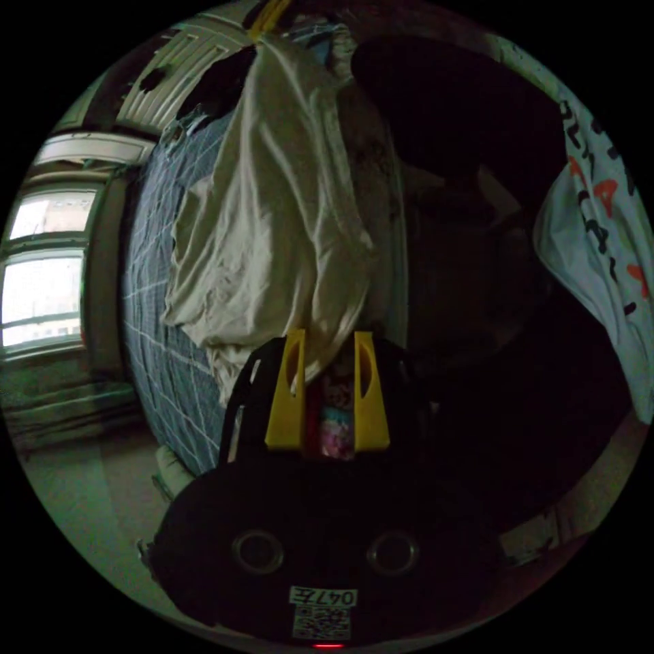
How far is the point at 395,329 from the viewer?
253mm

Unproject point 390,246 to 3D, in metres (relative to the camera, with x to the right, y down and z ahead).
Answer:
(0.081, -0.117, 0.238)

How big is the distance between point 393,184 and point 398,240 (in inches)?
3.72

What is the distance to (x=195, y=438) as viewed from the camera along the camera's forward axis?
544 millimetres

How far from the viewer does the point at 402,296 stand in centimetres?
25.1

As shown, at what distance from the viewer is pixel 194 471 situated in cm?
66.3

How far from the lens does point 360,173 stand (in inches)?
8.51

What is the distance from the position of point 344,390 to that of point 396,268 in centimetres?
18.1

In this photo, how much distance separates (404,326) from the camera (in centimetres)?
25.3

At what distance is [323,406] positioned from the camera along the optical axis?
26.8cm

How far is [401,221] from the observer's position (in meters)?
0.24

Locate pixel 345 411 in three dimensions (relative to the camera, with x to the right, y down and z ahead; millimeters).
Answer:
(21, 110, 257)

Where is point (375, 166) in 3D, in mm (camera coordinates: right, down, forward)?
(66, -247, 217)

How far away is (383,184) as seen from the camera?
22.4cm
